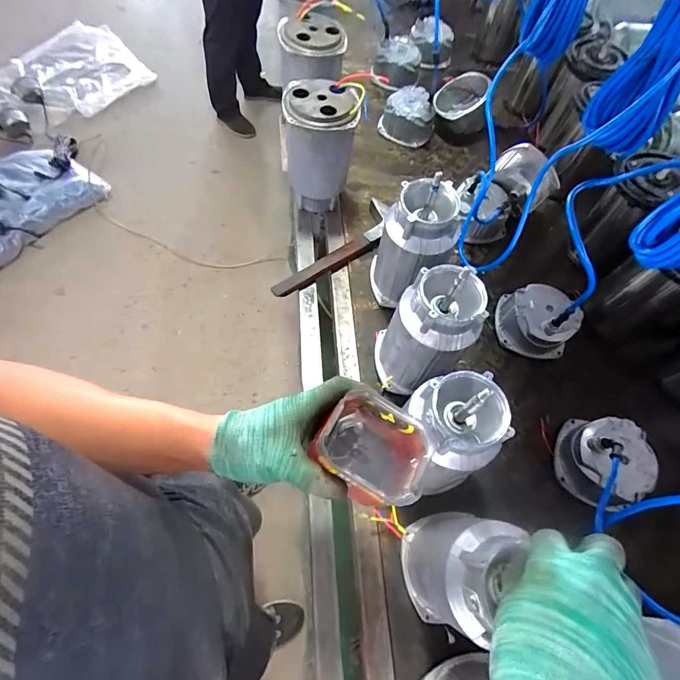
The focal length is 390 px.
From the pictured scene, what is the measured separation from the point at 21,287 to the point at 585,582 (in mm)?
2131

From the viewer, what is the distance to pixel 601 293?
2.460 ft

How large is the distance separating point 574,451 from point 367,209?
0.61 metres

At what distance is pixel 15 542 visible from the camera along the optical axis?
20.0 cm

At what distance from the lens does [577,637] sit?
24.3cm

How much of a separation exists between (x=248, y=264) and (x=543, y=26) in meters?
1.43

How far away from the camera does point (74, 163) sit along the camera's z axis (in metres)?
1.97

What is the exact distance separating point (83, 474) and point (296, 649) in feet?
4.01

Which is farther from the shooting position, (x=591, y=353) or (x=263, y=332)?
(x=263, y=332)

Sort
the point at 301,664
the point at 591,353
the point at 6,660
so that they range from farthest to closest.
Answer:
the point at 301,664, the point at 591,353, the point at 6,660

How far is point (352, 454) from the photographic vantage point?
388 millimetres

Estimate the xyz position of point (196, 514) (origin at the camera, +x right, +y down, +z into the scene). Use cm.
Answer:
(-16.2, 19.6, 44.3)

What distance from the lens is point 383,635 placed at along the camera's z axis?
0.53m

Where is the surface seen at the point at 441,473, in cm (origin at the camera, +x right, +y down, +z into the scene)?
(12.5, 16.5, 48.5)

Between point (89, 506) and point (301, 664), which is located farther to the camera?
point (301, 664)

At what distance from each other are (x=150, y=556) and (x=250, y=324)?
137.6 cm

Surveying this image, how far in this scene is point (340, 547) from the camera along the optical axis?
48.33 inches

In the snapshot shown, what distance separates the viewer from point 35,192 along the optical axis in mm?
1722

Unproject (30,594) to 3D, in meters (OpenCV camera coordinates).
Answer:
(-0.158, 0.130, 0.201)

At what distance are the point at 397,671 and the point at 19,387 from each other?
0.56 m

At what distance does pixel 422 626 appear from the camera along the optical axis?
0.54 m

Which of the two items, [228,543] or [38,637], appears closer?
[38,637]

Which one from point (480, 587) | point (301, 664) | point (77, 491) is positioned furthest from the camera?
point (301, 664)
